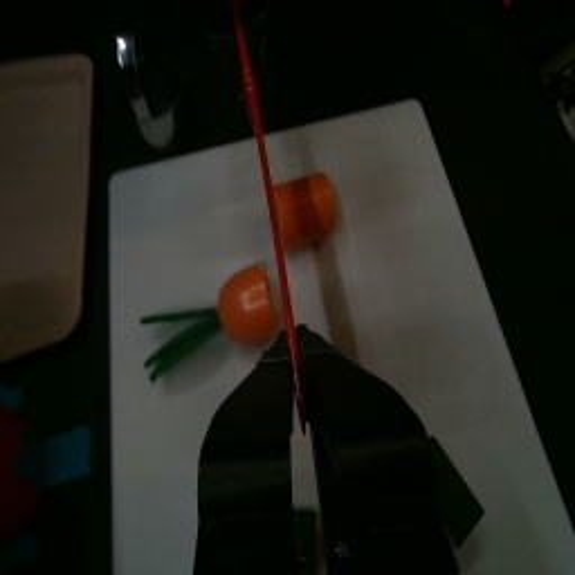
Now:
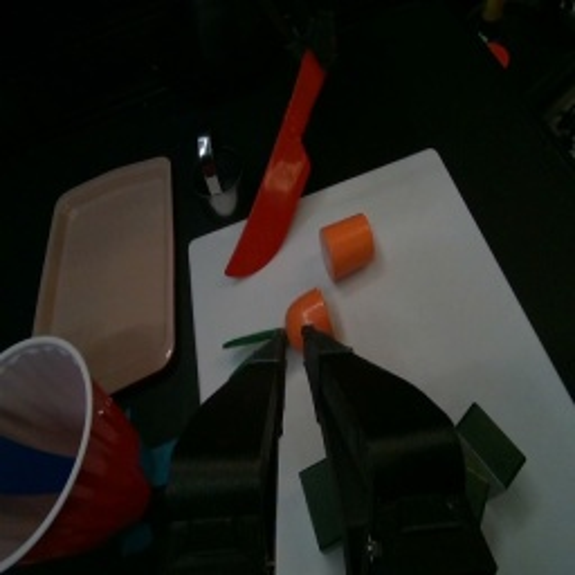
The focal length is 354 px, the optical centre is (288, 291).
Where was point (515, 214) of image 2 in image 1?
[500, 195]
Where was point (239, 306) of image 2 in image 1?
[166, 268]
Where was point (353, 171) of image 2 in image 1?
[319, 112]
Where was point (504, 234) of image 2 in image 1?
[485, 218]
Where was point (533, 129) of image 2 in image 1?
[531, 92]
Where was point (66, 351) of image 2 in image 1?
out of view
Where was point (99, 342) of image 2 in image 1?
out of view
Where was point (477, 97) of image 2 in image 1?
[473, 41]
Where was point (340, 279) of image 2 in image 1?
[291, 250]
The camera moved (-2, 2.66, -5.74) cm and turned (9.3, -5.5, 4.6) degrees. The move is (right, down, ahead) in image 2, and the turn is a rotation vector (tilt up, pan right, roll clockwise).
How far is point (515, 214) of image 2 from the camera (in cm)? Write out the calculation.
In image 1: (500, 195)
Lens distortion: small, but non-square pixels can throw off triangulation
Depth: about 32.6 cm
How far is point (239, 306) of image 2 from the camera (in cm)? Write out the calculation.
In image 1: (166, 268)
Lens distortion: small
Without the rotation = (166, 268) rotated by (-9.3, 5.5, -4.6) degrees = (203, 334)
Shift in x = 203 - 239 = -36 px
Pixels from centre = 203 - 288 = -85 px
Depth = (focal length * move right - pixels from centre * move ahead) / shift = (354 * (-2) - (-85) * (-5.74)) / (-36) = (-708 - 487.9) / (-36) = -1195.9 / (-36) = 33.2 cm
